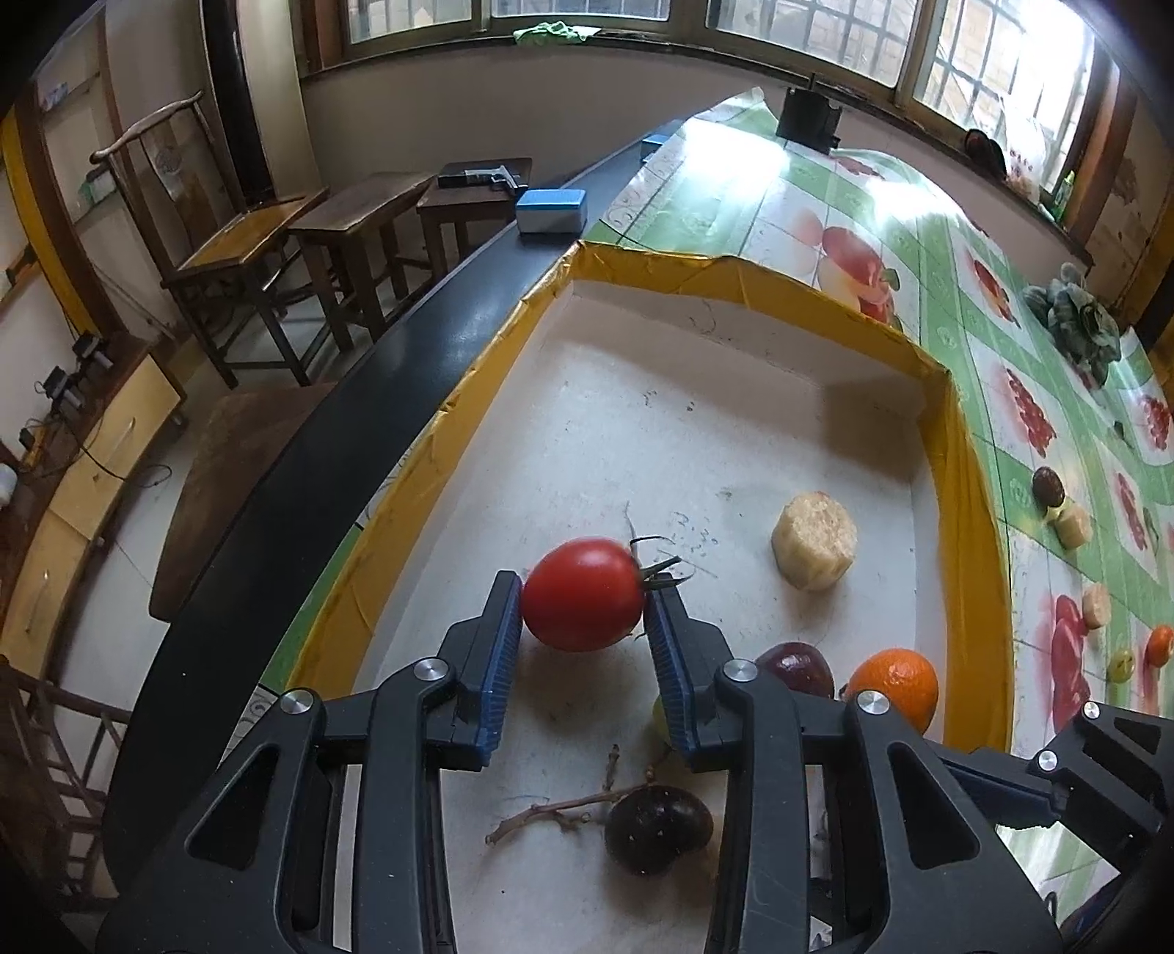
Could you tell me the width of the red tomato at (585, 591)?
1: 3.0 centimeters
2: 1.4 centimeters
1
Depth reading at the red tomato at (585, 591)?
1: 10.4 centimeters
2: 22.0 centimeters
1
